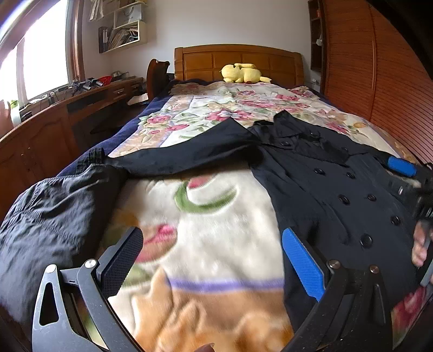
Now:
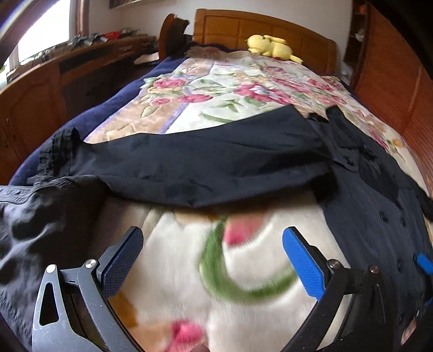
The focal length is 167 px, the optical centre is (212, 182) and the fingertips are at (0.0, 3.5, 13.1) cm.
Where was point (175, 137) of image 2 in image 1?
[163, 148]
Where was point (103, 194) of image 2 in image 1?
[125, 176]
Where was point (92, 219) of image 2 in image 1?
[119, 190]
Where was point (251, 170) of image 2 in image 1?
[203, 156]
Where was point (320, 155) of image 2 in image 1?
[248, 141]
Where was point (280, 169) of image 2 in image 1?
[221, 153]
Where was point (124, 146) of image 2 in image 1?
[134, 156]
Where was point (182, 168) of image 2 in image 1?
[166, 160]
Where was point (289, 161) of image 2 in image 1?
[226, 147]
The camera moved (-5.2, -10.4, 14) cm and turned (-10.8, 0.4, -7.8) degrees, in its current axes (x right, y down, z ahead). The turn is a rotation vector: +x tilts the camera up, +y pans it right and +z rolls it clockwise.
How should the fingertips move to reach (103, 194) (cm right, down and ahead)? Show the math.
Match in image 1: (125, 176)
Lens distortion: too large to triangulate
Depth ≈ 15.4 cm
Right of the camera ≈ -11.8 cm
Down from the camera ≈ 1.2 cm
From the fingertips = (right, down, depth) − fingertips = (-11.8, 1.2, 15.4) − (0.0, 3.5, 13.1) = (-11.8, -2.3, 2.3) cm
Is that point where the fingertips would close? no
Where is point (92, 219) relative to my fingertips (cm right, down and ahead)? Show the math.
Match in image 1: (119, 190)
Lens distortion: too large to triangulate
Depth ≈ 13.6 cm
Right of the camera ≈ -12.2 cm
Down from the camera ≈ 3.8 cm
From the fingertips = (right, down, depth) − fingertips = (-12.2, 3.8, 13.6) − (0.0, 3.5, 13.1) = (-12.2, 0.3, 0.5) cm
Is that point where the fingertips would close? no
